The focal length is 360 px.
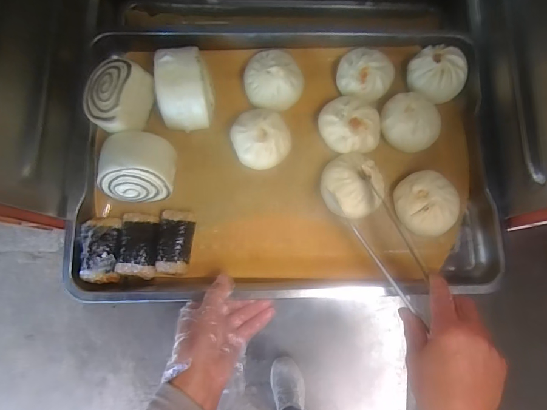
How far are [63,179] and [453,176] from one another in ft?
1.72

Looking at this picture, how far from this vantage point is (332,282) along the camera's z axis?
49.4 cm

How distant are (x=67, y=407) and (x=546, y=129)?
4.279 feet

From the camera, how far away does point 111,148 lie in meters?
0.47

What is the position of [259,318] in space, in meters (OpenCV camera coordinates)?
(-0.017, 0.145, 0.457)

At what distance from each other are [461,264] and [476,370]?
207 mm

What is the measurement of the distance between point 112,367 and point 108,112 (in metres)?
0.92

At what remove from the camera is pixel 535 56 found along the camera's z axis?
396 mm

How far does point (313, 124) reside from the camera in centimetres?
54.1

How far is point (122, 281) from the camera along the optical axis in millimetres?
491

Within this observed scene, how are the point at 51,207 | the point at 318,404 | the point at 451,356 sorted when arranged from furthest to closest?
the point at 318,404, the point at 51,207, the point at 451,356

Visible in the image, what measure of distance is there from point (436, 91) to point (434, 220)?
0.19m

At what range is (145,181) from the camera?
0.48 m

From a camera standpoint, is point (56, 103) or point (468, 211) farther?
point (468, 211)

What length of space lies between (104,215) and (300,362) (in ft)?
2.88

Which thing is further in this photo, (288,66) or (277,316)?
(277,316)

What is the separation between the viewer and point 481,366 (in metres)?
0.32

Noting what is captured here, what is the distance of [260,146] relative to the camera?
494mm

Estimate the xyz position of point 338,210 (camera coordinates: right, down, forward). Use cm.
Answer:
(9.0, 0.8, 48.5)

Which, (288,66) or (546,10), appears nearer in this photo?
(546,10)

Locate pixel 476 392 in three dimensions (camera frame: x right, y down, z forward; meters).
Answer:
(0.184, 0.169, 0.310)

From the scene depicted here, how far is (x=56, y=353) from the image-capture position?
107.2cm

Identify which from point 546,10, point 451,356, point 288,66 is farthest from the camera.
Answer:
point 288,66
